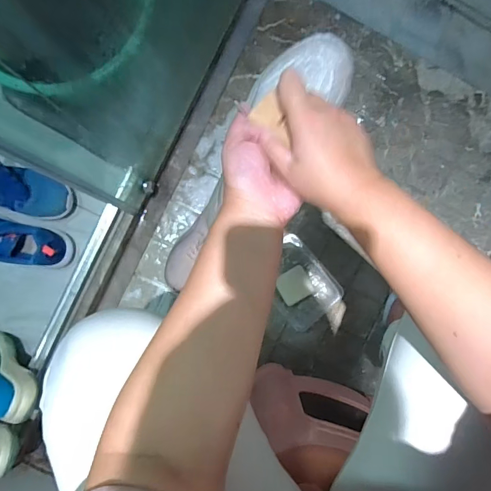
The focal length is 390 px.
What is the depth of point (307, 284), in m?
0.851
